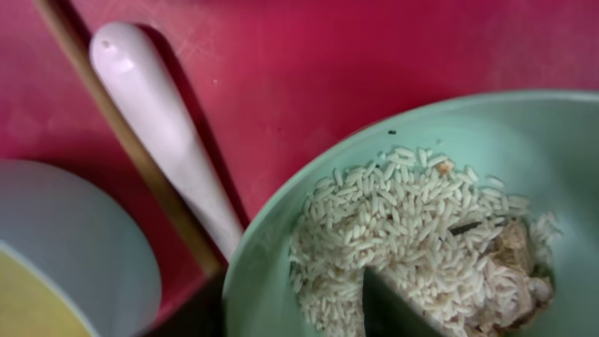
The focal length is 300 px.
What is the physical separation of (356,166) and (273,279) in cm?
4.6

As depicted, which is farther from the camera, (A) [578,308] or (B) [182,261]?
(B) [182,261]

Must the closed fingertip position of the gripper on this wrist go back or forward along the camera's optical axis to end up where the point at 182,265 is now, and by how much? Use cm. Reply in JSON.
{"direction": "forward", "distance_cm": 3.8}

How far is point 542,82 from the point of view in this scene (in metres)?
0.090

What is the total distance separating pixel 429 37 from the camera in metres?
0.089

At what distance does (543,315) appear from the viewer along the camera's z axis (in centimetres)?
10.0

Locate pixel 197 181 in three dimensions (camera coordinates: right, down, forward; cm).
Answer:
(-3.6, 0.5, 11.0)

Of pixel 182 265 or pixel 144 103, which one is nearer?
pixel 144 103

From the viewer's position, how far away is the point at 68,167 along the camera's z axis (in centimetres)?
12.2

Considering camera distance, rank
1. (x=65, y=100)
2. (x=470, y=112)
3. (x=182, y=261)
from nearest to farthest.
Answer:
(x=470, y=112), (x=65, y=100), (x=182, y=261)

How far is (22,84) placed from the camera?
0.111m

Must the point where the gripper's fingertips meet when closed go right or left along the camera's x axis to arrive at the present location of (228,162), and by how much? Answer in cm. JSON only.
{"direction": "left", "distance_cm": 2.5}

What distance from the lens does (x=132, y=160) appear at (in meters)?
0.114

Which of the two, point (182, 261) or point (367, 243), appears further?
point (182, 261)

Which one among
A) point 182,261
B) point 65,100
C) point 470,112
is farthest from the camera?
point 182,261

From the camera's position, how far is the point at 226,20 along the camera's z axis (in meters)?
0.094

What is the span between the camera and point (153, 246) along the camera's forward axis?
13.1cm

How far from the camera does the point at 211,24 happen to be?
0.095 m

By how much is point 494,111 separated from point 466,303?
0.062m

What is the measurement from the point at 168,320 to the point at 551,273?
0.382 feet

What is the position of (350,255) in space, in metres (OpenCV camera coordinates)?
(0.018, 0.029, 0.101)

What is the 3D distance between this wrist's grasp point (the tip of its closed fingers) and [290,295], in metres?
0.015

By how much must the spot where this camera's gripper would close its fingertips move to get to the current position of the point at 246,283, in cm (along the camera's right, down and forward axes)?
(-1.4, -0.2, -0.8)

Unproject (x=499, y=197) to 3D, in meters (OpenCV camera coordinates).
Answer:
(0.065, 0.009, 0.097)

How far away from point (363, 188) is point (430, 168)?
0.87 inches

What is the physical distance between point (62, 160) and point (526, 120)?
0.534 ft

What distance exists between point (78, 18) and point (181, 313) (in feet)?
0.325
